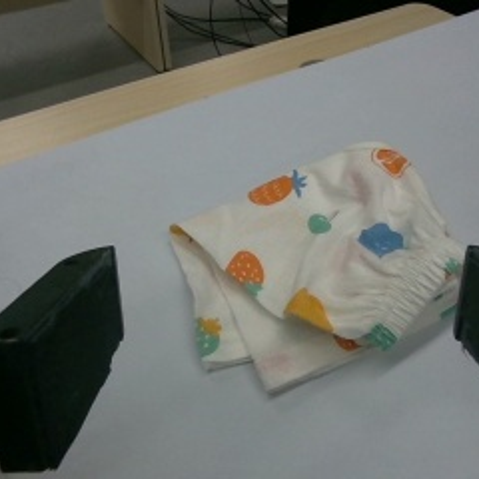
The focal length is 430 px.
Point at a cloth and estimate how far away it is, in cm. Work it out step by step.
Location: (316, 248)
Endpoints: (196, 318), (442, 218)
Size in pixels = √((442 − 196)² + (318 − 218)²) = 266 px
True size ≈ 15.1 cm
Depth = focal length × true size ÷ size in pixels = 430 × 15.1 ÷ 266 = 24.4 cm
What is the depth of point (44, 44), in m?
1.880
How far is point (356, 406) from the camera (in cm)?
21.2
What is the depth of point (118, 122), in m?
0.399
